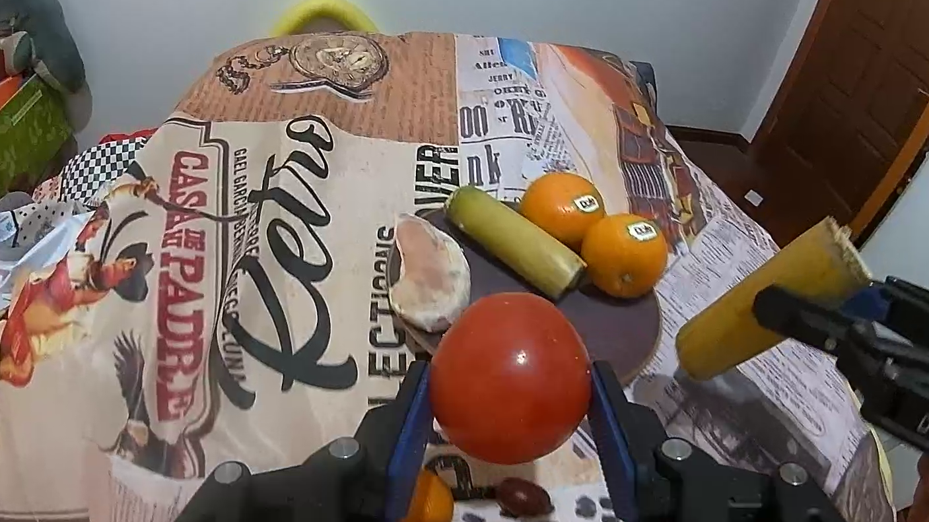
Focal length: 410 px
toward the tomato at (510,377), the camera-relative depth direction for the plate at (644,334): closer
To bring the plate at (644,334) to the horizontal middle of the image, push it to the left.
